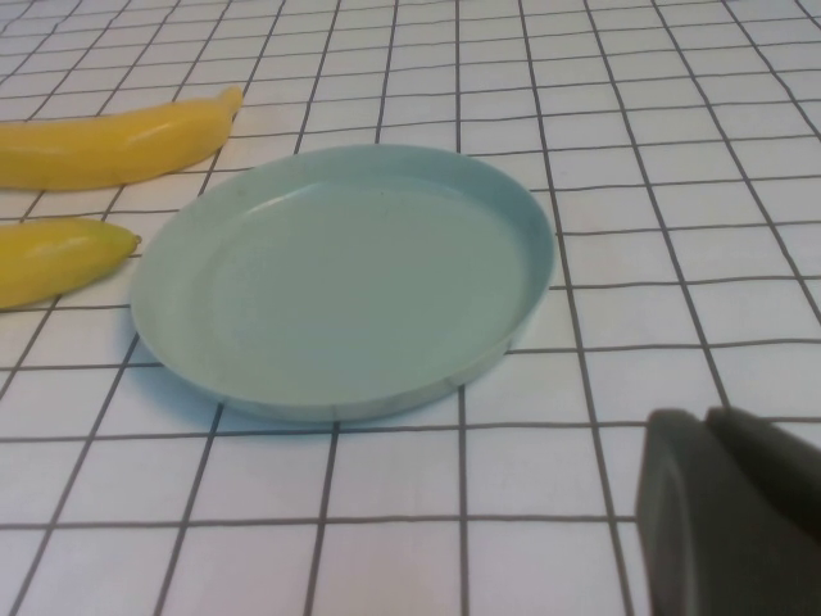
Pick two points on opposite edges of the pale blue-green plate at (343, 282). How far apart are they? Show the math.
True size ~ 18.8 cm
Edges: (136, 326), (553, 242)
Apparent size = sqrt((553 - 136)**2 + (326 - 242)**2) = 425 px
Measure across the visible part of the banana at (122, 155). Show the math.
True size ~ 3.9 cm
Edges: (117, 114), (127, 183)
Apparent size = sqrt((127 - 117)**2 + (183 - 114)**2) = 70 px
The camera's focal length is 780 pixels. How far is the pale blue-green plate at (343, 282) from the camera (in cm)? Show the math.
Distance from the camera = focal length * true size / apparent size = 780 * 18.8 / 425 = 34.5 cm
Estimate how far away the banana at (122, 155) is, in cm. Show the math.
Distance from the camera = focal length * true size / apparent size = 780 * 3.9 / 70 = 43.5 cm
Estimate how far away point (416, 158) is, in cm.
43.0
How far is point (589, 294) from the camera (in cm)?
35.1
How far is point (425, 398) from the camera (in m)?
0.30
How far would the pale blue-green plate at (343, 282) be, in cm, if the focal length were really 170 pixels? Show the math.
Distance from the camera = focal length * true size / apparent size = 170 * 18.8 / 425 = 7.5 cm
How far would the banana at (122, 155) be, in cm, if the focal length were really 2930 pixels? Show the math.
Distance from the camera = focal length * true size / apparent size = 2930 * 3.9 / 70 = 163.2 cm
